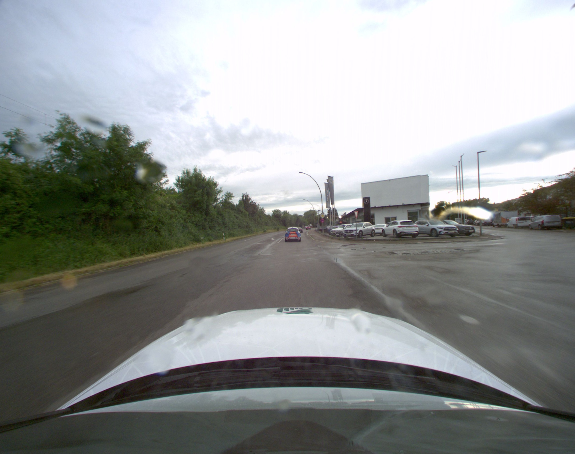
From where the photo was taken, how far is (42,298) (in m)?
5.48

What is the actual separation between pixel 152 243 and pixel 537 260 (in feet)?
69.0

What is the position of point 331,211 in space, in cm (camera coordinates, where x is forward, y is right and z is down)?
(3529, 664, -225)

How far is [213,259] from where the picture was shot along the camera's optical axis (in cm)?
1150

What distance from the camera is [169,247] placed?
1819 centimetres

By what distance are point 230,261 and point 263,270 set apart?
2.93 m

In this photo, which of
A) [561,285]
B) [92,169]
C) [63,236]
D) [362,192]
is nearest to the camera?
[561,285]

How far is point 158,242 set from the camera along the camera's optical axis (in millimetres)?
16675

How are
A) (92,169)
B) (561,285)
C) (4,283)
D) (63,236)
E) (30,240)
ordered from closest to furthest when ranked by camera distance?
(561,285) → (4,283) → (30,240) → (63,236) → (92,169)

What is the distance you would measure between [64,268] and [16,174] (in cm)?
498

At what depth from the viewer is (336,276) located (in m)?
6.66

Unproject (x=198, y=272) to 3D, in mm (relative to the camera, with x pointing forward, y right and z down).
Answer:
(7762, -3360, 1663)

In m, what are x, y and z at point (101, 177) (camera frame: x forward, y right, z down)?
(12.96, -11.44, -2.87)

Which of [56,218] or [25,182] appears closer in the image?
[25,182]

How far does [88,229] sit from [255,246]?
10675 millimetres

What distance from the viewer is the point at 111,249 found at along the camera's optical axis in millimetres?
12961

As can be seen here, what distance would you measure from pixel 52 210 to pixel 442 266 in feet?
61.0

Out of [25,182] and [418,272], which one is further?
[25,182]

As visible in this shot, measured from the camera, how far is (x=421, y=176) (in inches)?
1742

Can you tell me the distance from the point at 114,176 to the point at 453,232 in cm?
2596

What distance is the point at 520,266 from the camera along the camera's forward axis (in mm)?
7060

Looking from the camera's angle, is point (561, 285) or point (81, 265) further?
point (81, 265)

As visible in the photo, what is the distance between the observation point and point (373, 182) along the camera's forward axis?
49.1 metres
